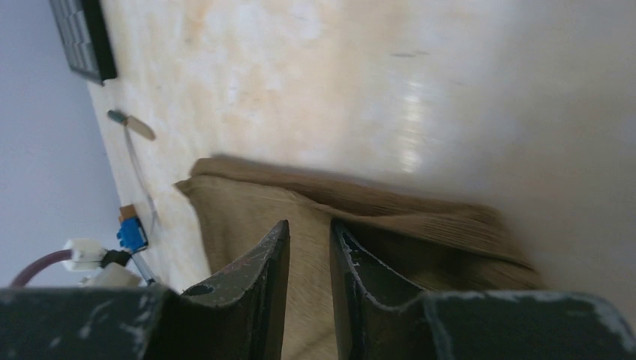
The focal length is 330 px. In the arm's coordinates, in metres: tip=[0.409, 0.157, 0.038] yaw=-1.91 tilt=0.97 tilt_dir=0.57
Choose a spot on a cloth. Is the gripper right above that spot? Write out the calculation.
Cloth: pixel (445, 243)
Where the gripper would land: (323, 221)
Offset right in the image ~ 0.059 m
Offset up in the image ~ 0.013 m (measured in the arm's xy plane; from this camera angle, the point appears below the landing spot)
Image right, in the arm's axes = (cos(yaw), sin(yaw)) = (cos(-1.91), sin(-1.91)) = (-0.333, -0.943)
Image up, in the arm's axes = (-sin(yaw), cos(yaw)) = (0.943, -0.333)
Move = offset right * image right + offset up * image up = 0.059 * (-0.333, -0.943) + 0.013 * (0.943, -0.333) = (-0.007, -0.060) m
New position = tip + move = (0.409, 0.157) + (-0.007, -0.060) = (0.402, 0.097) m
Length of the move = sqrt((-0.007)**2 + (-0.060)**2) = 0.060 m
Lined up (within 0.02 m)? 0.060 >= 0.02, so no
